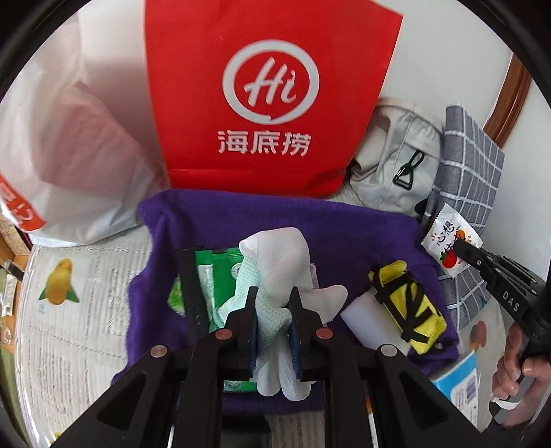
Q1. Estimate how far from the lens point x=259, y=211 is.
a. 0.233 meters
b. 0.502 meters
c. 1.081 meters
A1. a

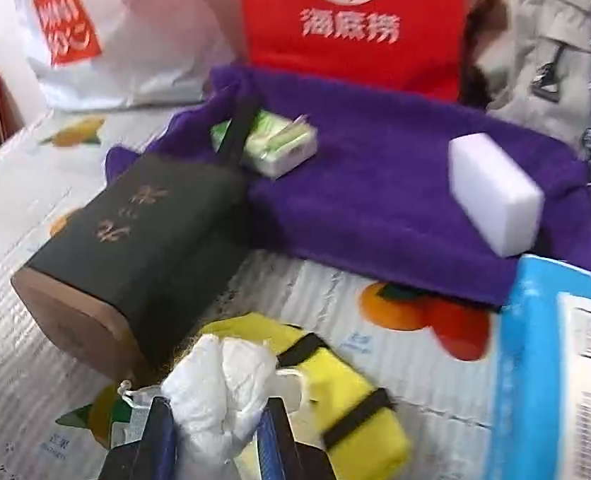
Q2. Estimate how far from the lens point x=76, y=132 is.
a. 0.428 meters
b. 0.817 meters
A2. a

